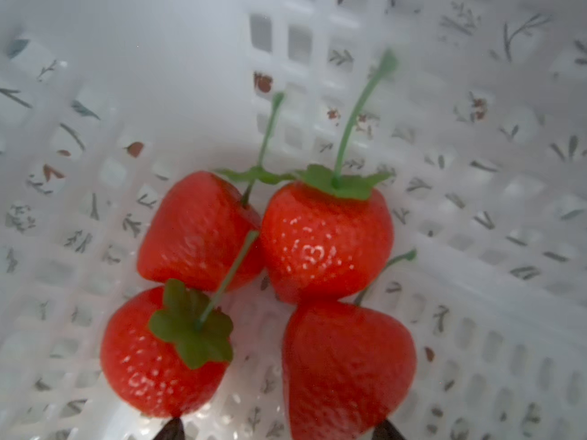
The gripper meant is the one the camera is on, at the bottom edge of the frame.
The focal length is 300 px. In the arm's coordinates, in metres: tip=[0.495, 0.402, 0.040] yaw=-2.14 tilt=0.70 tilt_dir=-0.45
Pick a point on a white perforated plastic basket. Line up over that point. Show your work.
White perforated plastic basket: at (518, 326)
Where the gripper would land: (284, 433)
Gap right in the picture ≈ 0.085 m
Gap up in the picture ≈ 0.033 m
Picture right, in the arm's axes = (cos(yaw), sin(yaw)) = (cos(-2.14), sin(-2.14)) = (-0.539, -0.842)
Picture up, in the arm's axes = (-sin(yaw), cos(yaw)) = (0.842, -0.539)
Move = gap right × picture right + gap up × picture up = 0.085 × (-0.539, -0.842) + 0.033 × (0.842, -0.539) = (-0.018, -0.089) m
Goal = tip + move = (0.495, 0.402) + (-0.018, -0.089) = (0.477, 0.313) m
Length of the move = √((-0.018)² + (-0.089)²) = 0.091 m
Lined up before moving (within 0.02 m)? 0.091 ≥ 0.02, so no
